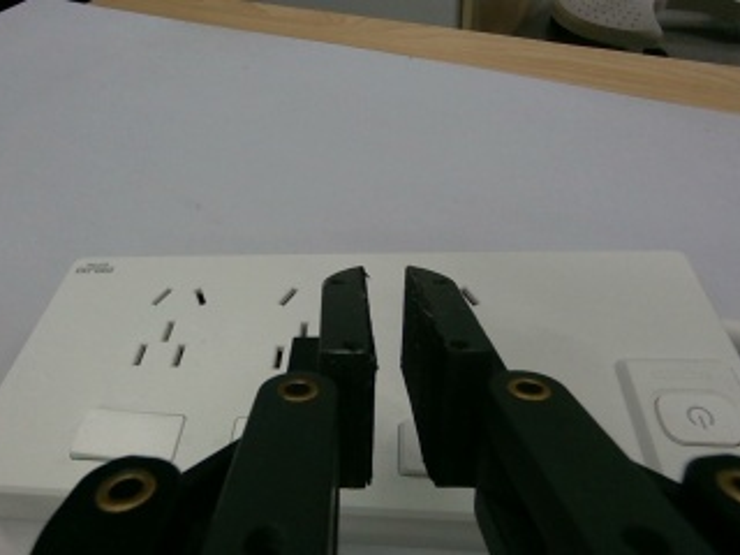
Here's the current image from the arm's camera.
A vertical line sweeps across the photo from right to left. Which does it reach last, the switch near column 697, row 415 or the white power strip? the white power strip
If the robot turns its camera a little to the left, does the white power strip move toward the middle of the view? yes
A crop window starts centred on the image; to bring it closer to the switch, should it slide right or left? right
